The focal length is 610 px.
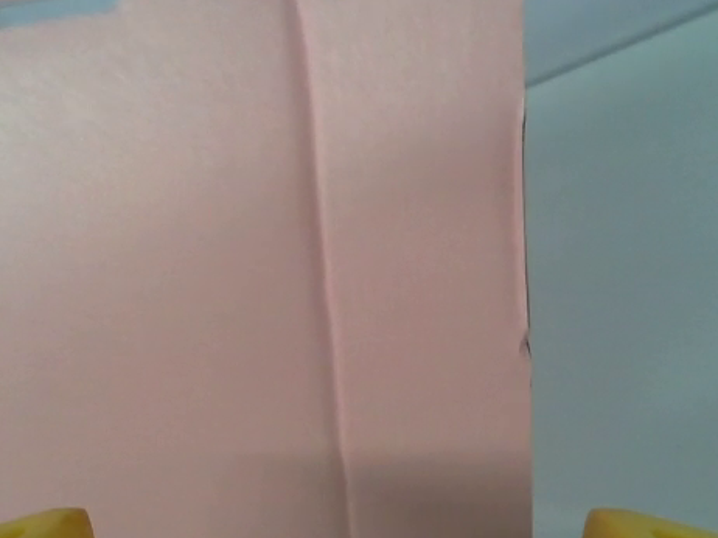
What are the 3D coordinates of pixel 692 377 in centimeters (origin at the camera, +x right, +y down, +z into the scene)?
(14.3, 4.7, 26.2)

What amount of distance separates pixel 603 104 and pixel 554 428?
25.7cm

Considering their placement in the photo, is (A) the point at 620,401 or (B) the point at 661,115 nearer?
(A) the point at 620,401

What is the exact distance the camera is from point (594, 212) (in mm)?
373

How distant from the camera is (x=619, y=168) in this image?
38.4 centimetres

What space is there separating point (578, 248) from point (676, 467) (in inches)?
5.95

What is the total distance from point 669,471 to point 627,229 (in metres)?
0.149

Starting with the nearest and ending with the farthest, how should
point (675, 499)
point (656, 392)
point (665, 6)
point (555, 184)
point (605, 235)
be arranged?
point (675, 499), point (656, 392), point (605, 235), point (555, 184), point (665, 6)

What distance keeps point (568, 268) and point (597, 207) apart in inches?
1.85

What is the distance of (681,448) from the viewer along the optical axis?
0.802 feet

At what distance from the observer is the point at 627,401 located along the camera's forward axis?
274 millimetres

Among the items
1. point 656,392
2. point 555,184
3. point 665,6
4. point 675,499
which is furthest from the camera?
point 665,6

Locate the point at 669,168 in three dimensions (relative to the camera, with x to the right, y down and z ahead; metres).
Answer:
(0.178, -0.057, 0.356)

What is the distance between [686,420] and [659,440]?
0.013 meters

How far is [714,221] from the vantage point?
0.310 m

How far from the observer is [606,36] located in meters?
0.505

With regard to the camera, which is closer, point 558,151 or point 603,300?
point 603,300

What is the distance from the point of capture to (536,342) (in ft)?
1.089

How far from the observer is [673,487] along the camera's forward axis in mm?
236

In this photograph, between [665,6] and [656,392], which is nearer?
[656,392]

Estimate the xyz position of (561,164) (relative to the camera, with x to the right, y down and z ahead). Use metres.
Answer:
(0.139, -0.072, 0.425)

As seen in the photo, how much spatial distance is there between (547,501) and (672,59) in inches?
12.51

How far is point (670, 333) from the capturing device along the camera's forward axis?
28.3cm
